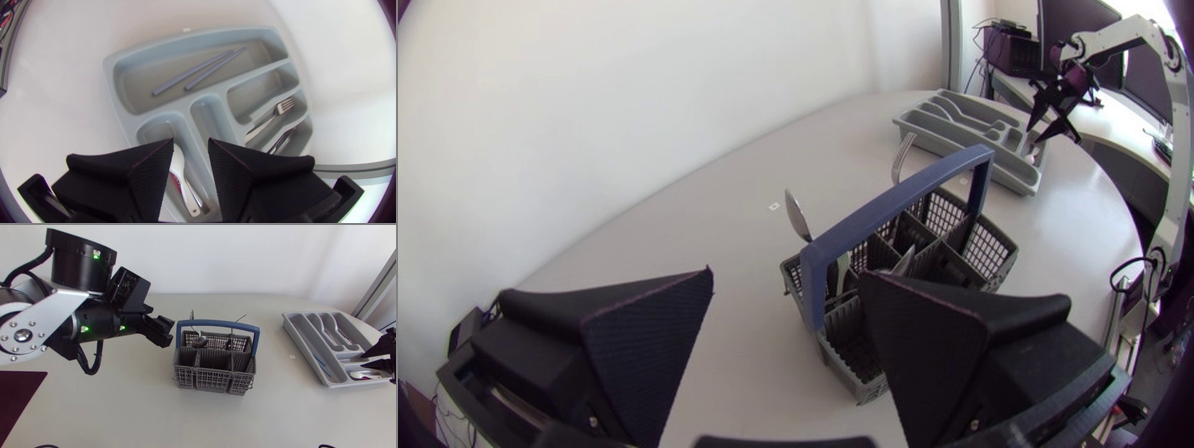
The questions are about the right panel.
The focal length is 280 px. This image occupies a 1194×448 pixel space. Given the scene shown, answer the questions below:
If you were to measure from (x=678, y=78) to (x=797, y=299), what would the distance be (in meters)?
0.55

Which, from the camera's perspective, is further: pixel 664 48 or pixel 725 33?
pixel 725 33

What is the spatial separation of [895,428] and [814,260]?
0.24m

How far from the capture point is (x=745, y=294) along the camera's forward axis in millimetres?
396

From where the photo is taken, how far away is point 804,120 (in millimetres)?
782

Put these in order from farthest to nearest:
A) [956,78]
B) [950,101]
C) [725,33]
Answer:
[956,78] > [950,101] > [725,33]

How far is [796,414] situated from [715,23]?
74.0cm

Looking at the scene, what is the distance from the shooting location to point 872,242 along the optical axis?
30.1 cm

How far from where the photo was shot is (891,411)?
0.23m

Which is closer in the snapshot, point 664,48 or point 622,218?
point 664,48

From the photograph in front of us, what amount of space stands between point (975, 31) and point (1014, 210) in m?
1.37

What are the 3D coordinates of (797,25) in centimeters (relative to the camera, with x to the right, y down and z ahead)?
(3.7, -48.5, 66.2)

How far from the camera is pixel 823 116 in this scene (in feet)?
2.58

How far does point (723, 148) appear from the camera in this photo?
72.2 centimetres

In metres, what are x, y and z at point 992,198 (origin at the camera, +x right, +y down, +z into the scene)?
(0.389, -0.008, 0.425)

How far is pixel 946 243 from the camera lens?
26.0 cm

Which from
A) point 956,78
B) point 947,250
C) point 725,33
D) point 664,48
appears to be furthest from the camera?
point 956,78

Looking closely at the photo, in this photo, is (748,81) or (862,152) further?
(748,81)

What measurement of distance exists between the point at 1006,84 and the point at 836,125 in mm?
884

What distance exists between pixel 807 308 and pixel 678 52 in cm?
59.4

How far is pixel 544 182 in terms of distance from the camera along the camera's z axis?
47.3 cm

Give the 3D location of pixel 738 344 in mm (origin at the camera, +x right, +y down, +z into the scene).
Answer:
(-61, 188, 336)

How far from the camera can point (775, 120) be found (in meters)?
0.77
